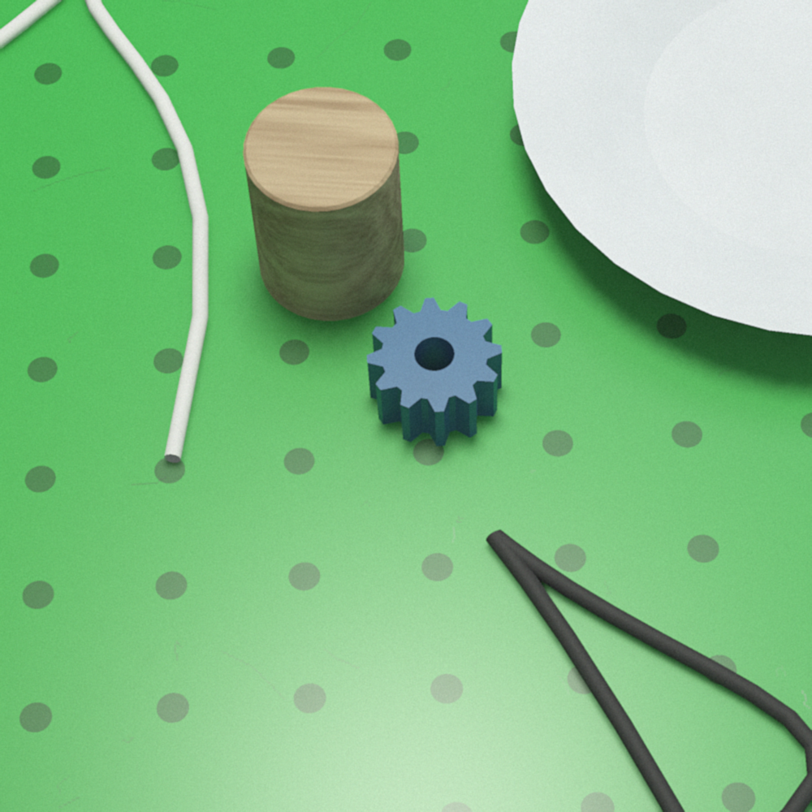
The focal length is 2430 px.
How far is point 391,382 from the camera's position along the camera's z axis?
61.8 cm

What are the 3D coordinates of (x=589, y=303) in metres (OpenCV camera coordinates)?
(0.049, -0.027, 0.649)

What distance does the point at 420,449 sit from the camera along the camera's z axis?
0.63 meters

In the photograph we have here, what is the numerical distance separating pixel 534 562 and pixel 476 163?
128 millimetres

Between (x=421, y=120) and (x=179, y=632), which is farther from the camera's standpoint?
(x=421, y=120)

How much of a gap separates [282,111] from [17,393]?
103 mm

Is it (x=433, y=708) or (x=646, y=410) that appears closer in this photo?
(x=433, y=708)

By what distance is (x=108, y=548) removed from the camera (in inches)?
24.22

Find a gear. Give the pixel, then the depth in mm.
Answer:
[434, 371], 619 mm

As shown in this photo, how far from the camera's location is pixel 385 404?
2.046 ft

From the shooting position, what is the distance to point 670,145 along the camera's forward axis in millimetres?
671

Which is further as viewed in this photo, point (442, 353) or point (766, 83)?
point (766, 83)

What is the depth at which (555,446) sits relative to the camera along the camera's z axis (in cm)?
62.7

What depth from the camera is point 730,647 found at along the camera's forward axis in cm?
59.6

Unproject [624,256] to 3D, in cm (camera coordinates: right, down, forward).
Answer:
(5.7, -3.9, 63.0)

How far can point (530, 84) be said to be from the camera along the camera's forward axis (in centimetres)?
66.2

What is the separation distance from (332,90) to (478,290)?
0.07 m

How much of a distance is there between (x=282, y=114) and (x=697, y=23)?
0.14 metres
